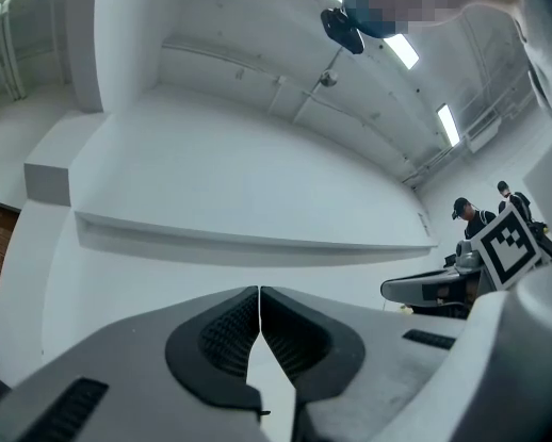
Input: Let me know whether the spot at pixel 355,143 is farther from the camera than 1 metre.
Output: Yes
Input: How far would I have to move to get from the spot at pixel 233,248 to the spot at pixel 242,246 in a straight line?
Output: 0.07 metres
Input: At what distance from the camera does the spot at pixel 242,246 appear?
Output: 1.11 metres
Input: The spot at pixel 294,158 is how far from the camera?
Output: 1.63 metres
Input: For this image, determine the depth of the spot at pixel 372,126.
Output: 2.32 metres
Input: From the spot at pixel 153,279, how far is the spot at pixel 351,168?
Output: 2.57 metres
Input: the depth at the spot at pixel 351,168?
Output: 2.20 metres
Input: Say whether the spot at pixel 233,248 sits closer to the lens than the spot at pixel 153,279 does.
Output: No
